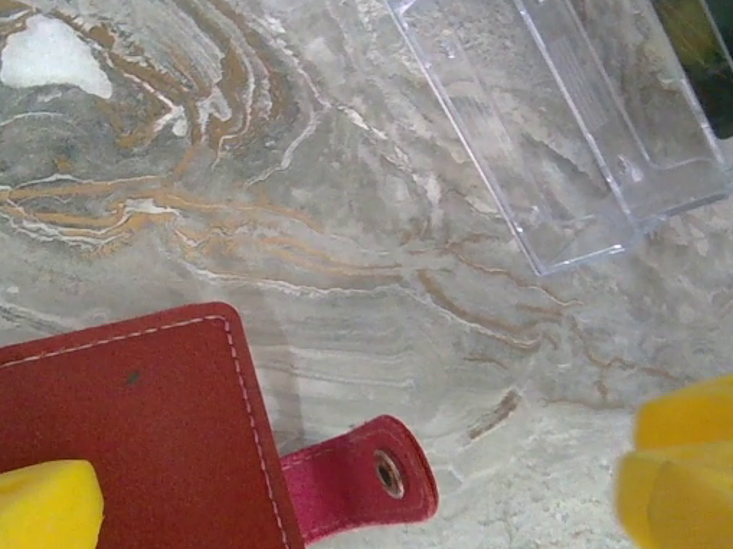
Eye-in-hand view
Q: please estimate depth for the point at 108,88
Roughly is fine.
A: 13 cm
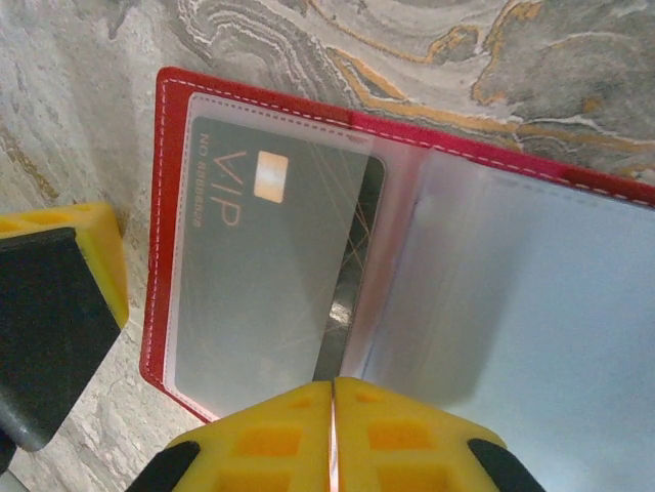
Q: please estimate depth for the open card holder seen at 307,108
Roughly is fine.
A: 9 cm
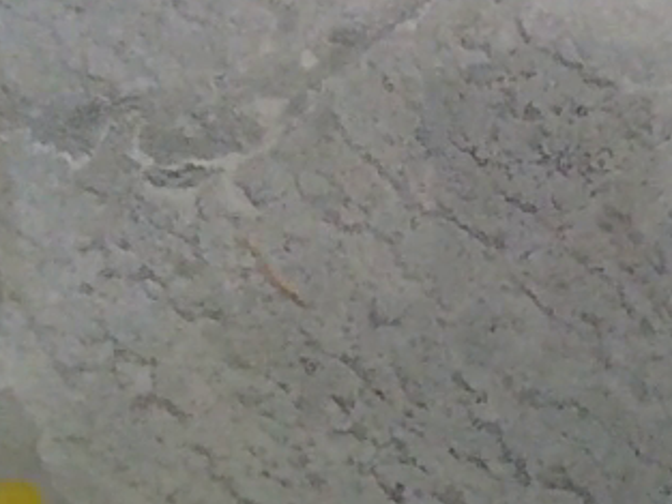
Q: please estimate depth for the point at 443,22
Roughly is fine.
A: 9 cm
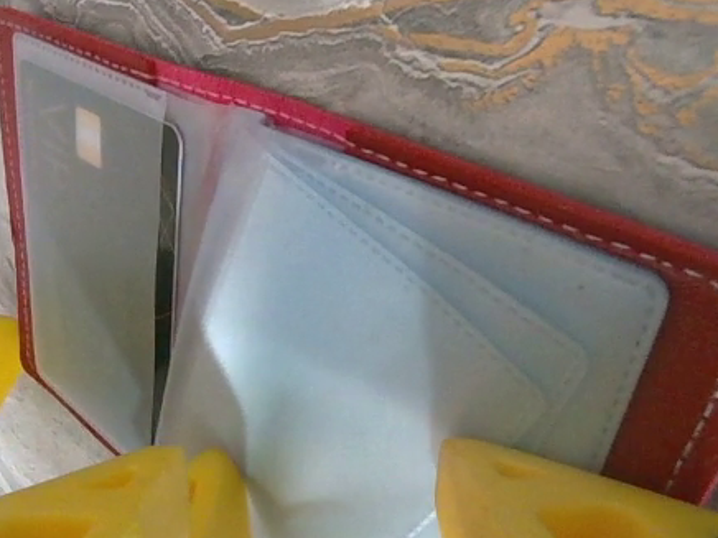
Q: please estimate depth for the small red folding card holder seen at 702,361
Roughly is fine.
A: 8 cm
